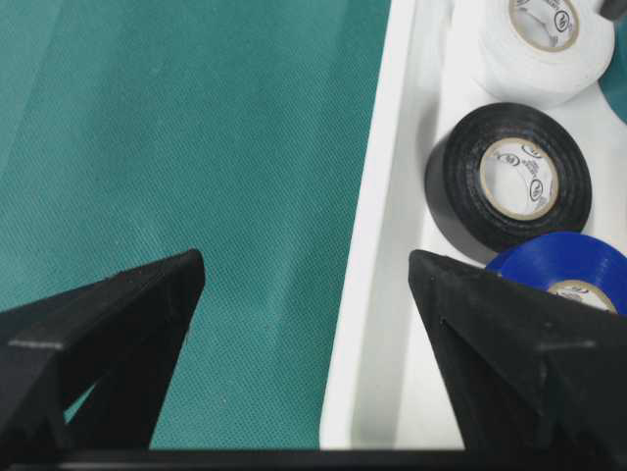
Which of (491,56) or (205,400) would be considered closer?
(205,400)

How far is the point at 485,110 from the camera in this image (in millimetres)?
278

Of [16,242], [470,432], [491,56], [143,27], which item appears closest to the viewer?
[470,432]

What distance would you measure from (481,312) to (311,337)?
0.15m

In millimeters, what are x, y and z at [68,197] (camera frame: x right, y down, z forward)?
(-94, -18, 247)

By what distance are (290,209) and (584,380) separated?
7.72 inches

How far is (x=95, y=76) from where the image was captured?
0.26m

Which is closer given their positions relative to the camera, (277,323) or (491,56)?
(277,323)

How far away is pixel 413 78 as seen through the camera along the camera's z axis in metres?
0.29

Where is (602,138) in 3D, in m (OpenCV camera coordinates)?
(0.144, -0.052, 0.314)

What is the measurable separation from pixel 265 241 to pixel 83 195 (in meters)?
0.07

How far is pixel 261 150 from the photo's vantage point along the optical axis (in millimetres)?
271

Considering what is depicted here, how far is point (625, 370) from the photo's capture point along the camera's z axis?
0.263 ft

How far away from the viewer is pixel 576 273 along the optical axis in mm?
247

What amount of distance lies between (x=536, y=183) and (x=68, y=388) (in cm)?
24.7

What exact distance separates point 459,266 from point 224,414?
0.458 ft

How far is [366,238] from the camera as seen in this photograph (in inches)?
9.04

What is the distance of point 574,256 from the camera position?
248 mm

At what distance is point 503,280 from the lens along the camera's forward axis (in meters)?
0.12

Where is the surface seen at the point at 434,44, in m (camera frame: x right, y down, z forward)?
(0.059, -0.096, 0.303)

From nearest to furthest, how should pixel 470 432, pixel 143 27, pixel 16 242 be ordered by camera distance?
pixel 470 432 → pixel 16 242 → pixel 143 27

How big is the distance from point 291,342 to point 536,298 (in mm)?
156

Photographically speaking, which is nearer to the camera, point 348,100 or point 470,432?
point 470,432
